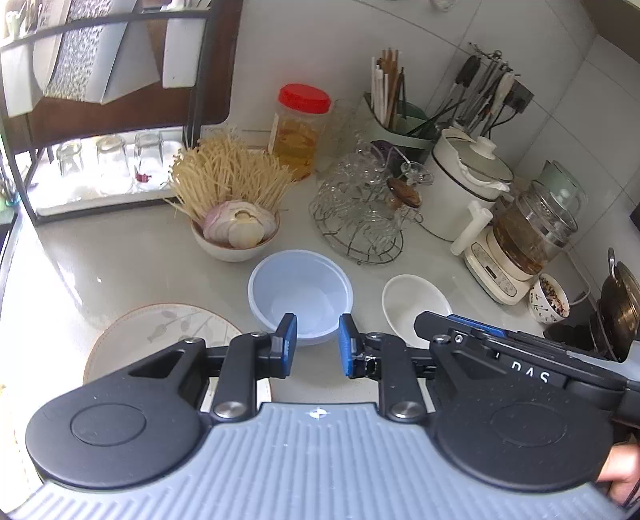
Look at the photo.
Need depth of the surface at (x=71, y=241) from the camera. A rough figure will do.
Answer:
approximately 32 cm
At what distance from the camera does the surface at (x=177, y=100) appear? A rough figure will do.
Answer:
approximately 37 cm
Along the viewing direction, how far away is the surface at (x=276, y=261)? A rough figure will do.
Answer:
approximately 36 cm
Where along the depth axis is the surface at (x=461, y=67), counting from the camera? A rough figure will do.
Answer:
approximately 52 cm
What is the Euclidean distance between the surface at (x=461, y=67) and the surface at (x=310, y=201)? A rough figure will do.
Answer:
approximately 46 cm
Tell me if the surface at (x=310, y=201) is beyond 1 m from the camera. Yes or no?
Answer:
no
